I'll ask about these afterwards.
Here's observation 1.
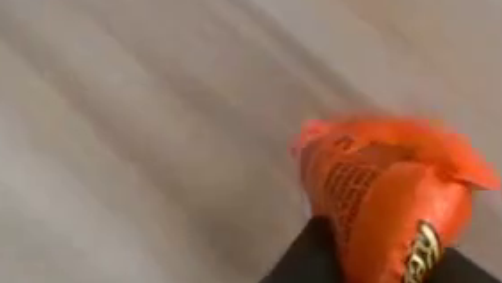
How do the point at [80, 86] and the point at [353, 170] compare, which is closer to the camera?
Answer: That's the point at [353, 170].
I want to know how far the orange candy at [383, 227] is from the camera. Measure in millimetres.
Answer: Its depth is about 84 mm.
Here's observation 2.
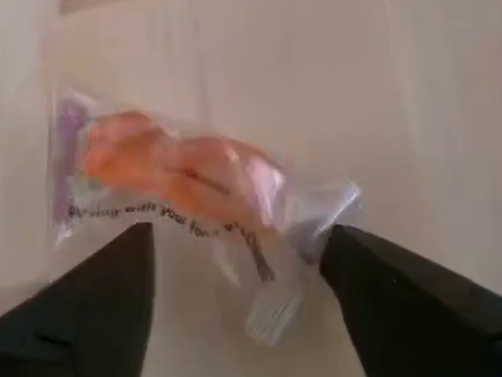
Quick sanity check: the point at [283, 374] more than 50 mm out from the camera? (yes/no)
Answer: yes
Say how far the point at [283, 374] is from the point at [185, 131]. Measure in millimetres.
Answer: ~56 mm
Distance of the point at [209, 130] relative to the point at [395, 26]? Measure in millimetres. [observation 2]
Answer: approx 47 mm
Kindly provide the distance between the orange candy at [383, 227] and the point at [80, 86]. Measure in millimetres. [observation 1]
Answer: Roughly 90 mm in a straight line.
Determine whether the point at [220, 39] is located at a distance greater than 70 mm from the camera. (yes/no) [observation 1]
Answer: yes
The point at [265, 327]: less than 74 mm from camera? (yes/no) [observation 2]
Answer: no
